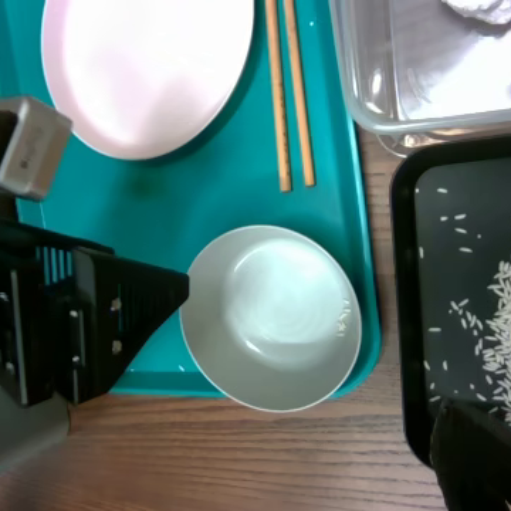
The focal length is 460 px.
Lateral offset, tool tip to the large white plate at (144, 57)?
left: 53 mm
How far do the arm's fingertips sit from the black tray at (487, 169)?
247 mm
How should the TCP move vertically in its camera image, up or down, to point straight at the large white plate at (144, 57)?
up
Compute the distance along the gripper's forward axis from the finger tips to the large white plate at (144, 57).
314 mm
